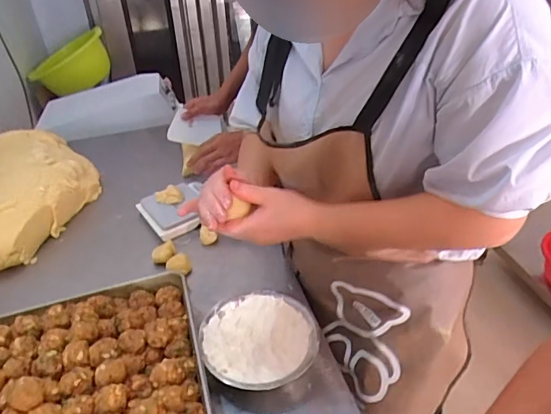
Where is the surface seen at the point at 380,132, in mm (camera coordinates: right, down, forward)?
(127, -91, 564)

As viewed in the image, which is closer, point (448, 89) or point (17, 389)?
point (448, 89)

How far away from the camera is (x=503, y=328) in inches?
69.51

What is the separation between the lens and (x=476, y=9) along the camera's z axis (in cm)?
48.0

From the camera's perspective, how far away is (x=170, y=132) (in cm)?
117.5

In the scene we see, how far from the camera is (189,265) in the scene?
3.005ft

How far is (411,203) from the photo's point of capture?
22.82 inches

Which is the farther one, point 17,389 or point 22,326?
point 22,326

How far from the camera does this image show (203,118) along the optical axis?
1198mm

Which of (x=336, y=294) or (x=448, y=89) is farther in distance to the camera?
(x=336, y=294)

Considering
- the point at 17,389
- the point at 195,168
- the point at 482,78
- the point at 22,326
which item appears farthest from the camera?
the point at 195,168

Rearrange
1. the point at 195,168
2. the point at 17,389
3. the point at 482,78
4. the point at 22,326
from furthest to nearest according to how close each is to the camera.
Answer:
the point at 195,168 > the point at 22,326 > the point at 17,389 > the point at 482,78

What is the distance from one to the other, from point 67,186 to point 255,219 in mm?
666

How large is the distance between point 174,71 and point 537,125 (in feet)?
7.07

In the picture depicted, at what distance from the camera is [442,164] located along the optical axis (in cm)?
54.5

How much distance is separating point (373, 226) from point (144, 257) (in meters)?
0.54

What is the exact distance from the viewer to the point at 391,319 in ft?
2.37

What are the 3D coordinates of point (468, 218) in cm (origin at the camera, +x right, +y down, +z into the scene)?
(23.4, 1.4, 56.8)

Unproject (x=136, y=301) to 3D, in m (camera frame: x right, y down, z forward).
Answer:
(-0.245, 0.166, 0.788)

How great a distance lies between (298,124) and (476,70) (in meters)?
0.25

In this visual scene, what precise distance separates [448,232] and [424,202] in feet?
0.16

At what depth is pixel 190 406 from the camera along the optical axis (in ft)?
2.02

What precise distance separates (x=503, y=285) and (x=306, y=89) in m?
1.43
